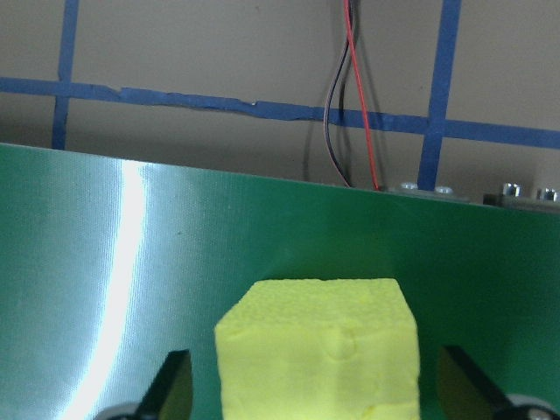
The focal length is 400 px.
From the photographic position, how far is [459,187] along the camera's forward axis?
0.23 metres

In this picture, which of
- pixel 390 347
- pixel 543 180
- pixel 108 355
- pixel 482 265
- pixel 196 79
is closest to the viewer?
pixel 390 347

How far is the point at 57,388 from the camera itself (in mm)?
197

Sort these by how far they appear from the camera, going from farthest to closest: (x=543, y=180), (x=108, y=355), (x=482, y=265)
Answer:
1. (x=543, y=180)
2. (x=108, y=355)
3. (x=482, y=265)

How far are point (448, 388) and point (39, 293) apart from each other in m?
0.18

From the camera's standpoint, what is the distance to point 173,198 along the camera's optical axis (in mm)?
183

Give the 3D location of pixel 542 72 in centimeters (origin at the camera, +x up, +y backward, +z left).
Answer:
(7.5, -21.9, -14.1)

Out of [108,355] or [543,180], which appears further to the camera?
[543,180]

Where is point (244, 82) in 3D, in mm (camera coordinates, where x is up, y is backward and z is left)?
(77, -246, 24)

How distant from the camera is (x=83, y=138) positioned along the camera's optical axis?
0.27 metres

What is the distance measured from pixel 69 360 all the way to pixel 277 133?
16.3cm

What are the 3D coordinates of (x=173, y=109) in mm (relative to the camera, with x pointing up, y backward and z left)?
(63, -254, 69)

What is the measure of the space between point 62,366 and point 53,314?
0.03 m

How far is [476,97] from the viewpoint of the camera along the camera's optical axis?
226mm

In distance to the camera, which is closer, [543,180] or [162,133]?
[543,180]

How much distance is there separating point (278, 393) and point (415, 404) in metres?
0.04

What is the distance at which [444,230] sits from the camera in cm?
16.6

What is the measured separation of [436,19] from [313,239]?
149 mm

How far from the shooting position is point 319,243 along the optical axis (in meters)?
0.17

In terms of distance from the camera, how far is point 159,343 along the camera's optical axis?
0.618 feet

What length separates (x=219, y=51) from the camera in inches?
9.73

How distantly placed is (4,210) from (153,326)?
0.09 meters

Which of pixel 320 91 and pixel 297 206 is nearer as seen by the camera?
pixel 297 206
